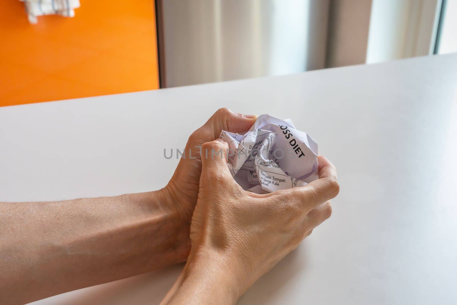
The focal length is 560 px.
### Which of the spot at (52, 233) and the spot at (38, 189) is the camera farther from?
spot at (38, 189)

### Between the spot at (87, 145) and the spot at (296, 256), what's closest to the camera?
spot at (296, 256)

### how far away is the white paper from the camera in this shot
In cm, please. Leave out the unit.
48.5

